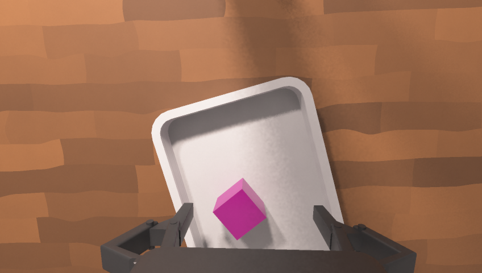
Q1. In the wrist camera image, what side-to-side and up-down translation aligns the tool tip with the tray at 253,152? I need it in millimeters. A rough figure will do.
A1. Slide 1 millimeter right and 36 millimeters up.

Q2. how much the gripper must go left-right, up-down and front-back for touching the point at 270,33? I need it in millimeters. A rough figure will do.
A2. About 16 millimeters right, 141 millimeters up and 50 millimeters forward.

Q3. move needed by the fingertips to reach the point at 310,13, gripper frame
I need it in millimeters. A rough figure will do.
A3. 50 millimeters right, 158 millimeters up and 51 millimeters forward.

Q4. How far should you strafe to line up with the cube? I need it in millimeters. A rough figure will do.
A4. Just about 10 millimeters left.

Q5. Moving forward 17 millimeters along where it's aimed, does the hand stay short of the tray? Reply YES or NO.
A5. YES

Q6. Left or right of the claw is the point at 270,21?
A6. The point at 270,21? right.

